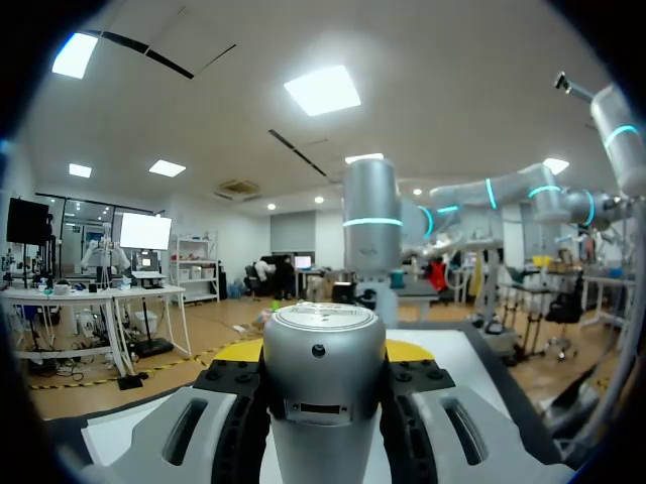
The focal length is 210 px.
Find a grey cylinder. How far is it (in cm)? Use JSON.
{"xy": [370, 197], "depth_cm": 32.0}
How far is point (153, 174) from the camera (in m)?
2.874
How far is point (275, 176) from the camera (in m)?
3.806
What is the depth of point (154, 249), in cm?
172.8
